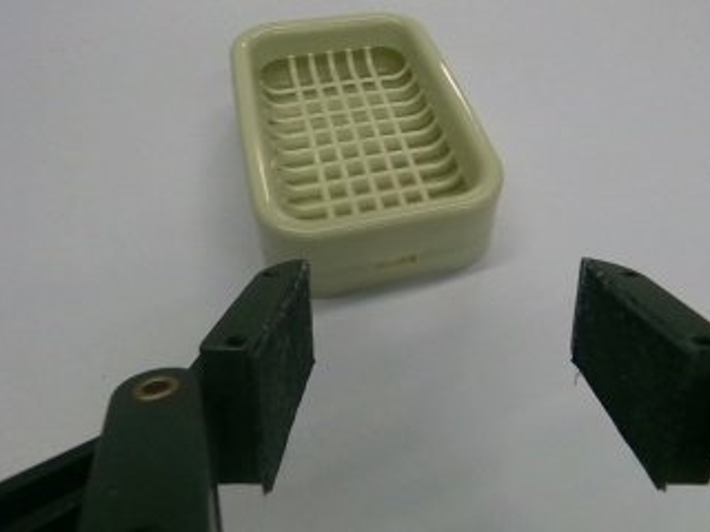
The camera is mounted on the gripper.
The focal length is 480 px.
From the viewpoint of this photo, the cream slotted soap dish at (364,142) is 19.0 cm away.
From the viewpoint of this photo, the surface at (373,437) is 14.3 cm away.
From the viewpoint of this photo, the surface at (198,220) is 19.2 cm away.
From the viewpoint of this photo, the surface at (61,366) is 15.9 cm away.
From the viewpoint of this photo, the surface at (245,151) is 16.8 cm away.
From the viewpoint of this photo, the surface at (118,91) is 23.8 cm away.
